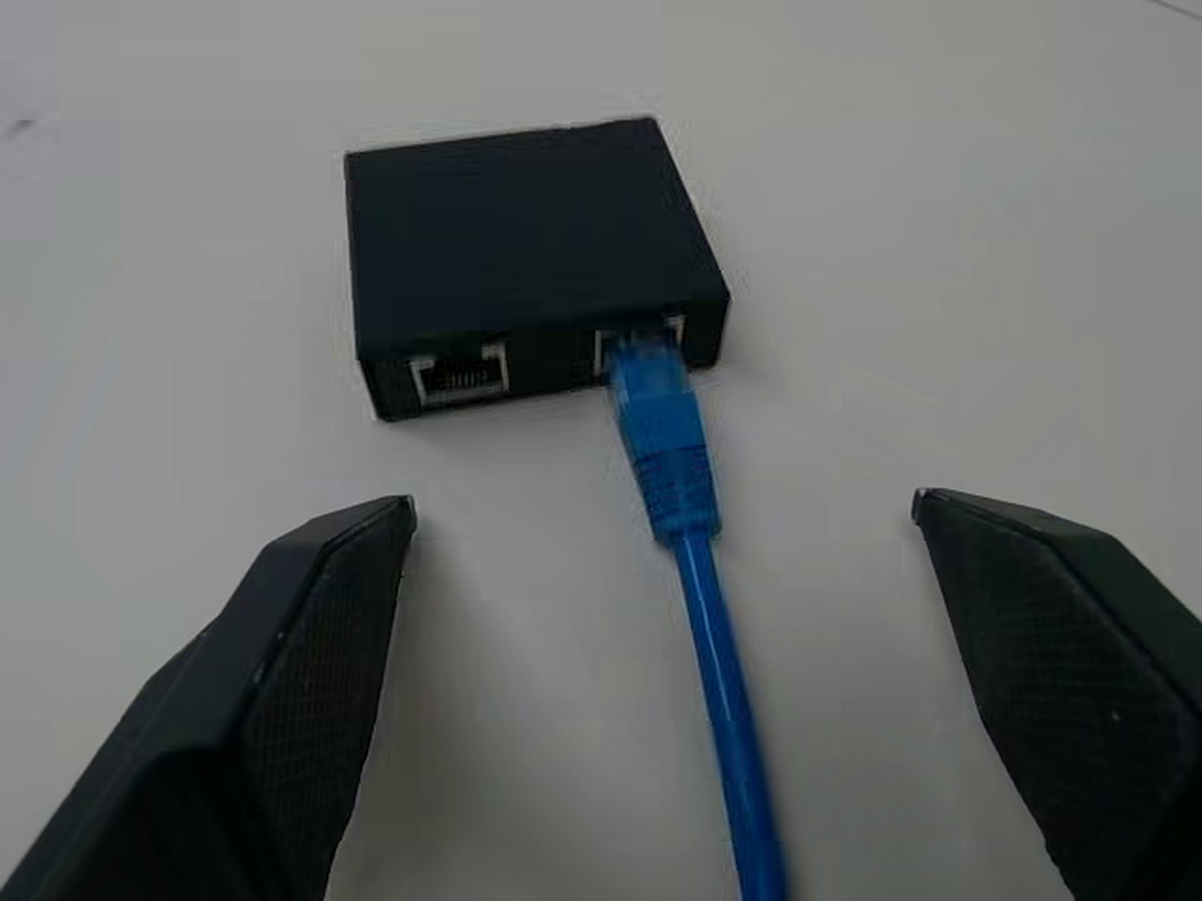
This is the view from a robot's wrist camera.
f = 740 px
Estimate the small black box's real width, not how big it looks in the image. ~6 centimetres.
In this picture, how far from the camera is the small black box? ~12 centimetres.
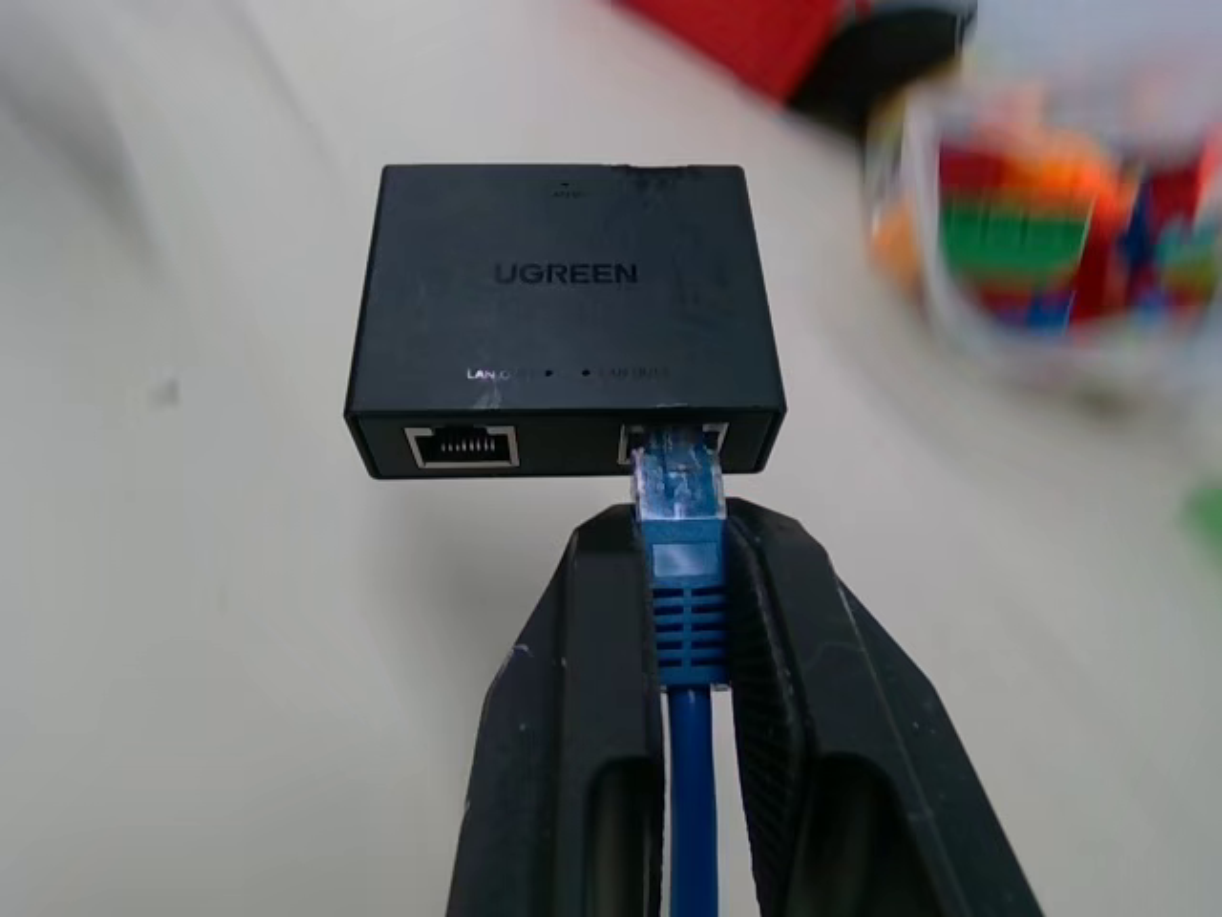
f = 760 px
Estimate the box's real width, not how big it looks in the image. ~6 centimetres.
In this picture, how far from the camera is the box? ~10 centimetres.
